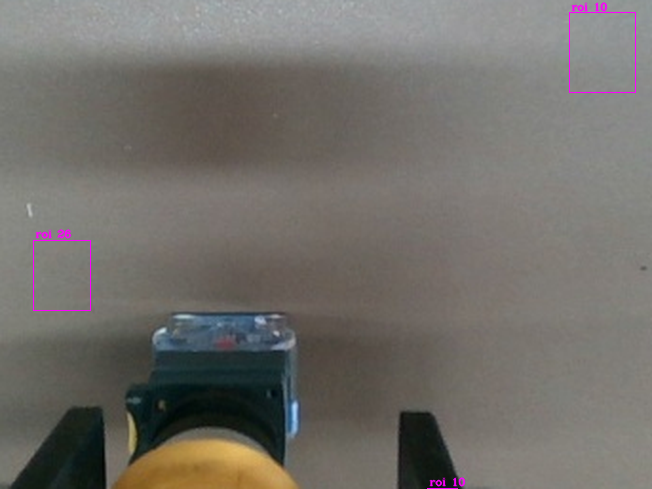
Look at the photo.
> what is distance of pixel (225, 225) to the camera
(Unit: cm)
The depth is 19.8 cm.
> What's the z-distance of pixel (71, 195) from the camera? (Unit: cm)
Maybe 19.3 cm.
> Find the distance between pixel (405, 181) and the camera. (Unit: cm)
Estimated at 19.9 cm.
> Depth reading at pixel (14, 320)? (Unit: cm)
20.1 cm, roughly.
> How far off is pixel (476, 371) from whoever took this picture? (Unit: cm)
I'd say 21.6 cm.
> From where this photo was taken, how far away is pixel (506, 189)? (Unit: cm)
It's roughly 20.1 cm from the lens.
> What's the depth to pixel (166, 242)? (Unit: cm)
The camera is 19.8 cm from pixel (166, 242).
